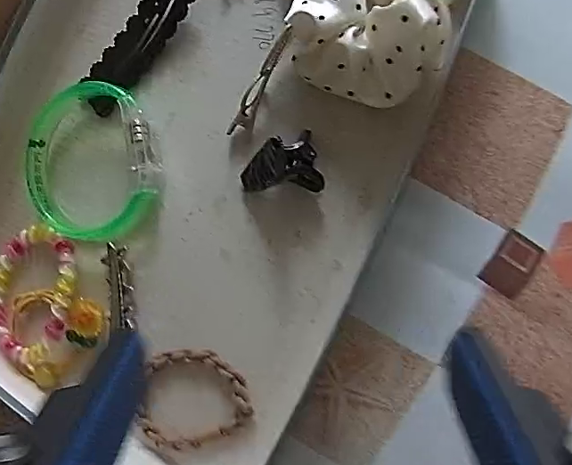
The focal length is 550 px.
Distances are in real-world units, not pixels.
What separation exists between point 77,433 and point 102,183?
0.630 ft

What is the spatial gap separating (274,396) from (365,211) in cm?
9.1

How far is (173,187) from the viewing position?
0.25m

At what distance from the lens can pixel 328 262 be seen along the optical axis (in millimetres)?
234

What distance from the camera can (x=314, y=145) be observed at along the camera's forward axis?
0.779 ft

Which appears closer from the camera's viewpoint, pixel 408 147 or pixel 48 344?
pixel 408 147

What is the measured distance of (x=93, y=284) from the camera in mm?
261

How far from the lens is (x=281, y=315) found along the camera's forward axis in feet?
0.78

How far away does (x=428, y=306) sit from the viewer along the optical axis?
8.92 inches

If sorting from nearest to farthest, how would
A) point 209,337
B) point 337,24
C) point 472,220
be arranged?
point 337,24
point 472,220
point 209,337

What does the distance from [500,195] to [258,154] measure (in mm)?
104

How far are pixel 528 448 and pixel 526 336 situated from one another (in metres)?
0.15

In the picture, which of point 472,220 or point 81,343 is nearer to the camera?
point 472,220

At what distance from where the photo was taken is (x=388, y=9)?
0.584ft

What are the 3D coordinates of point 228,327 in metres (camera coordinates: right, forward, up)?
(-0.026, 0.243, -0.043)

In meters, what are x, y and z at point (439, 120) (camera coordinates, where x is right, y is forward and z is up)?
(0.067, 0.229, 0.048)

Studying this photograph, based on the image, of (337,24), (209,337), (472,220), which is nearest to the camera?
(337,24)

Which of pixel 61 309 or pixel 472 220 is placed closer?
pixel 472 220

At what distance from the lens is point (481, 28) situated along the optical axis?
0.23 metres

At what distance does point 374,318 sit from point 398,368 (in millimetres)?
24

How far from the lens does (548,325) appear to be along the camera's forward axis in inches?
8.38

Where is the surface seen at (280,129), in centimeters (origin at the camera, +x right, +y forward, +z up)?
(-0.3, 24.1, 4.6)

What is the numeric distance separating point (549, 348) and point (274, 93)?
6.52 inches
